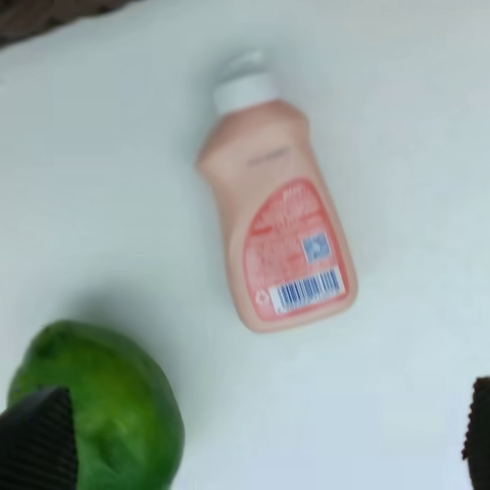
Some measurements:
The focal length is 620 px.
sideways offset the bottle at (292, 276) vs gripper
1.2 centimeters to the right
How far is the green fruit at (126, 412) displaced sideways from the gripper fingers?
5.1 centimeters to the left
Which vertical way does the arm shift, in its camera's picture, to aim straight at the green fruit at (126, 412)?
Down
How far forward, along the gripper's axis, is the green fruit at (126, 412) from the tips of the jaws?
8.6 centimeters
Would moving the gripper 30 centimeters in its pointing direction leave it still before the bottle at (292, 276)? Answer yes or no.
No
